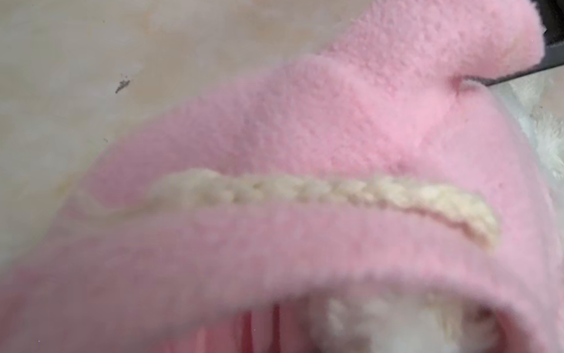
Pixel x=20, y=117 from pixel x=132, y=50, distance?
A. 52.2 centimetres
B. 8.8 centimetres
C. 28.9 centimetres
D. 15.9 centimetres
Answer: B
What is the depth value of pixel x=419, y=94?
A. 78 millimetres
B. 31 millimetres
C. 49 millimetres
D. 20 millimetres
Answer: A
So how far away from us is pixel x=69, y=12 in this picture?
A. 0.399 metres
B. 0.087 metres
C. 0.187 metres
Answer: A
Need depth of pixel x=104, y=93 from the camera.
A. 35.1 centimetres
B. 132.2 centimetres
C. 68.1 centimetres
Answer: A
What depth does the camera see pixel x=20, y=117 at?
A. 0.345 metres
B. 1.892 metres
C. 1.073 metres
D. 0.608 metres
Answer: A
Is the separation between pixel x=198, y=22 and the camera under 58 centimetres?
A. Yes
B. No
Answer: A
